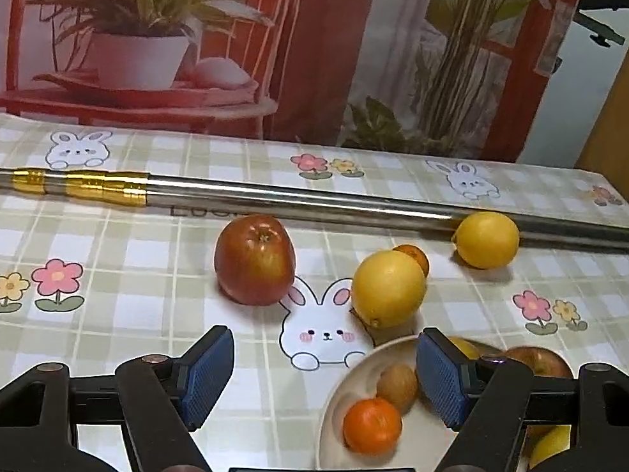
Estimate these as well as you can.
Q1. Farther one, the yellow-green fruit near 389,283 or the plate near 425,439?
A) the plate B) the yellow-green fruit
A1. B

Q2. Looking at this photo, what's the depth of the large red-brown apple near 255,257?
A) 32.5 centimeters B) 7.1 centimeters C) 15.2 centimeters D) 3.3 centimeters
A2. A

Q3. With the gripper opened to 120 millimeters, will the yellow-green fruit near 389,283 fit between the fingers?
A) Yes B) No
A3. A

